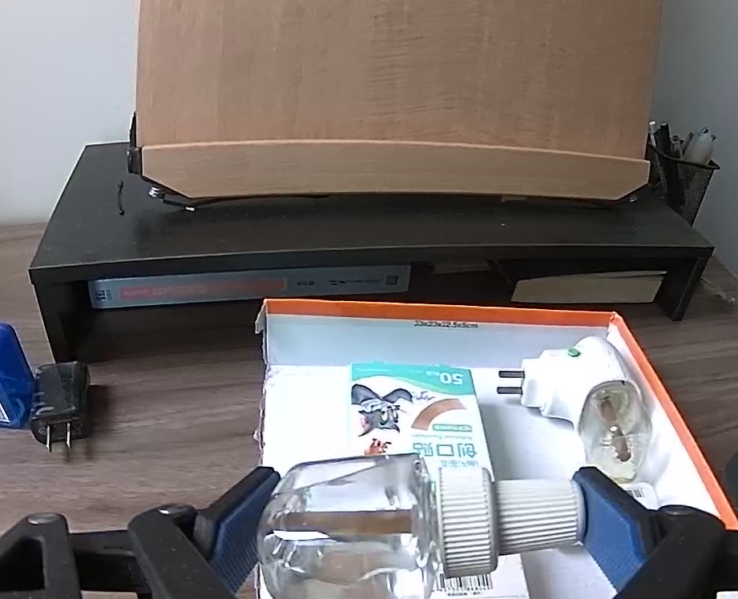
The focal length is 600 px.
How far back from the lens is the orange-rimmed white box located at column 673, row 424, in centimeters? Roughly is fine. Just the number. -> 30
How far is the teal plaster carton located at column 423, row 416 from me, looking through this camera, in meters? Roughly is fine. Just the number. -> 0.30
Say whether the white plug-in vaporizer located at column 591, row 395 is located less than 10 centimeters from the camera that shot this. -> no
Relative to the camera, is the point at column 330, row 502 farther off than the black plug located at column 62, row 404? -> no
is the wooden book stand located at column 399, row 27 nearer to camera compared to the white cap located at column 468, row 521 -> no
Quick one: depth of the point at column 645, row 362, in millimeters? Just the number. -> 331
